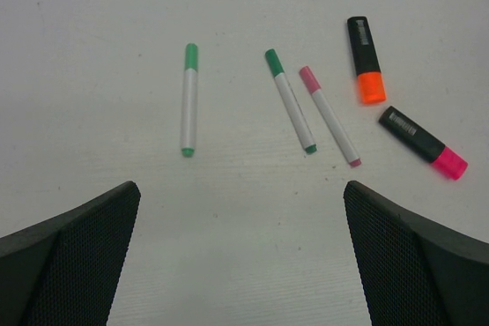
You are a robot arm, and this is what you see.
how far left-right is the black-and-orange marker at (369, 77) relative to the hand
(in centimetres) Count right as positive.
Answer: 13.5
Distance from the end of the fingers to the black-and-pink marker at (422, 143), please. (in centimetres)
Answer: 29.2
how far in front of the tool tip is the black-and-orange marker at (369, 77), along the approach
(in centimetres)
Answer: 23.0
